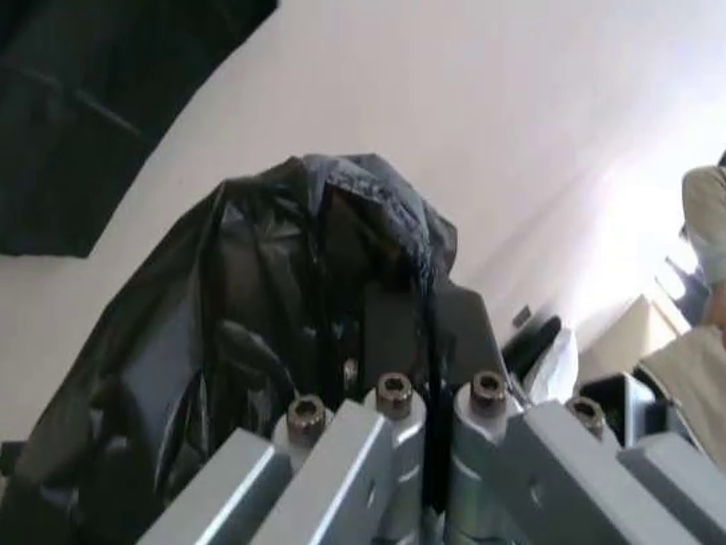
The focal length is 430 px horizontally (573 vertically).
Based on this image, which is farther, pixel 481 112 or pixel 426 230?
pixel 481 112

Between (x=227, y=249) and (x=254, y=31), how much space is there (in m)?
0.353

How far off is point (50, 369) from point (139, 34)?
0.390 m

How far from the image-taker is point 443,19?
24.00 inches

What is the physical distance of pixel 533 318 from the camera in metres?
2.028

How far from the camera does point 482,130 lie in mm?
849

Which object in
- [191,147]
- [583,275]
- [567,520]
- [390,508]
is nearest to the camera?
[567,520]

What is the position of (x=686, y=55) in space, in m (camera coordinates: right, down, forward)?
(0.949, -0.476, 1.229)

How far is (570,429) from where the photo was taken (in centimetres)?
7.4

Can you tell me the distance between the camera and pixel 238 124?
0.520 m

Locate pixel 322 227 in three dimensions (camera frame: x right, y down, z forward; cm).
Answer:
(-1.2, -1.0, 13.1)

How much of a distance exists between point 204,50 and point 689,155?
7.396 ft

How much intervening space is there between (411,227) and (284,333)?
0.142 feet

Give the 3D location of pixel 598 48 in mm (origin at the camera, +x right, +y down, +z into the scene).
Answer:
(518, -367, 929)

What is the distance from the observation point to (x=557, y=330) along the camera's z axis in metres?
2.010

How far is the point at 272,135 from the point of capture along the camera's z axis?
0.560 m

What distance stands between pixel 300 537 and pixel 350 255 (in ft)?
0.242

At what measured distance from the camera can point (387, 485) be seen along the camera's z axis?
0.084 meters

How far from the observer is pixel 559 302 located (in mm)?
2166

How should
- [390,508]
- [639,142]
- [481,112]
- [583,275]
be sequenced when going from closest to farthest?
[390,508]
[481,112]
[639,142]
[583,275]

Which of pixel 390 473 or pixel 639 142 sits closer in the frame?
pixel 390 473

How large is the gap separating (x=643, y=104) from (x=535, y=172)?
0.476 meters

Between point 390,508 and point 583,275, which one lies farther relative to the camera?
point 583,275
